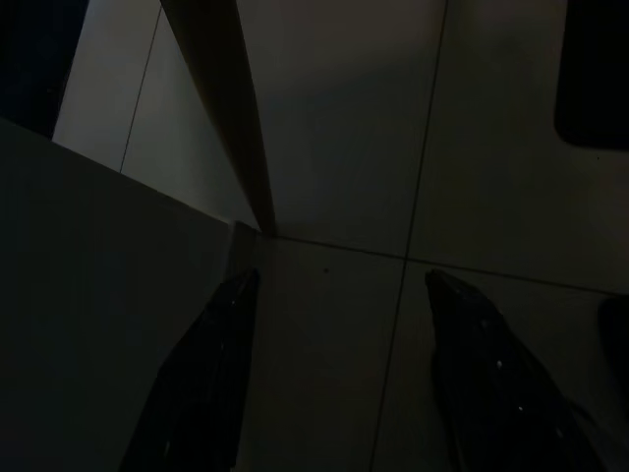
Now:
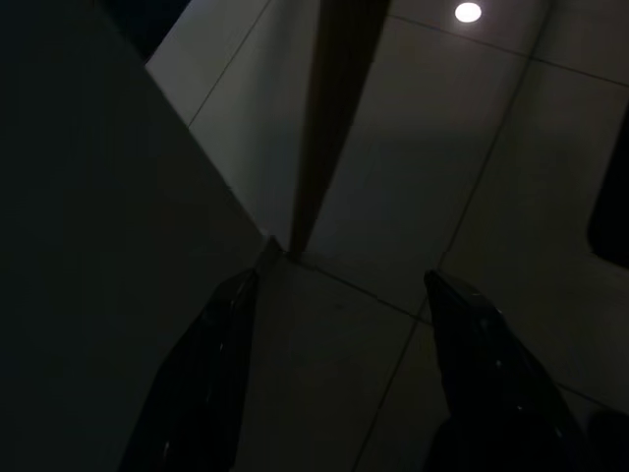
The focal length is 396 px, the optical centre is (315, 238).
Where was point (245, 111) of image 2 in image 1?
[181, 98]
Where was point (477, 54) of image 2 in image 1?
out of view
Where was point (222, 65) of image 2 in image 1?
[145, 56]
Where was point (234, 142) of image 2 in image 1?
[180, 133]
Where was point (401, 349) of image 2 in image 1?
[397, 294]
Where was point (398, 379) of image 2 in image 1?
[401, 323]
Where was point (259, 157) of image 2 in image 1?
[209, 142]
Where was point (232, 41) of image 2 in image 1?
[147, 27]
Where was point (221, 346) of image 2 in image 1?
on the gripper
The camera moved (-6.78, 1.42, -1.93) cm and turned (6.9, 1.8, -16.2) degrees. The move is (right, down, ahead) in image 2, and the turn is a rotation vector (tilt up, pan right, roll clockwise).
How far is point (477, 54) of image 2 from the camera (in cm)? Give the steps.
Same point in image 1: out of view, so can't triangulate
Depth ≈ 80.7 cm
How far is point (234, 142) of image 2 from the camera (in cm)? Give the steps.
Same point in image 1: (180, 133)
Lens distortion: small
Without the rotation = (180, 133) rotated by (-6.9, -1.8, 16.2) degrees = (198, 147)
Parallax in x = 198 - 234 = -36 px
Pixels from centre = 198 - 315 = -117 px
Depth = (focal length * move right - pixels from centre * move ahead) / parallax = (396 * (-6.78) - (-117) * (-1.93)) / (-36) = (-2684.88 - 225.81) / (-36) = -2910.69 / (-36) = 80.9 cm
